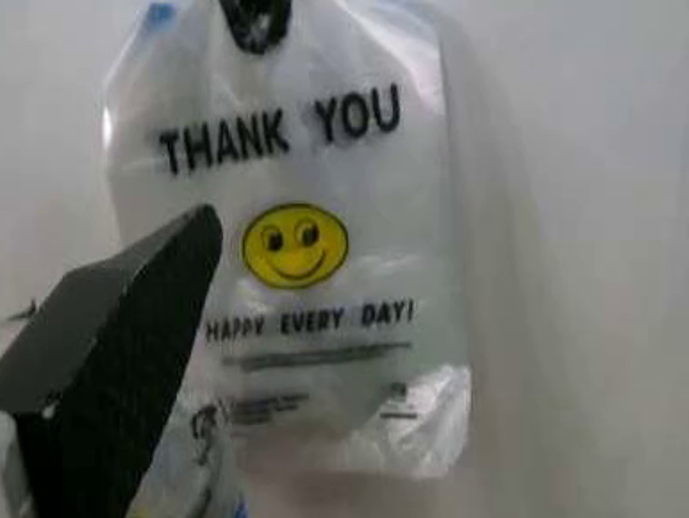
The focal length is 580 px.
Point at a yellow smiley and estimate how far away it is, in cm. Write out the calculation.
Pixel: (295, 245)
Opposite edges: (243, 246), (347, 246)
Size in the image = 347 - 243 = 104 px
Real size ≈ 10.5 cm
Depth = focal length × real size / size in the image = 580 × 10.5 / 104 = 58.6 cm
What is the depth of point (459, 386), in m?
0.52
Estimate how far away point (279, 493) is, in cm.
65.1
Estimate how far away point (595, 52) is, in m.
0.53
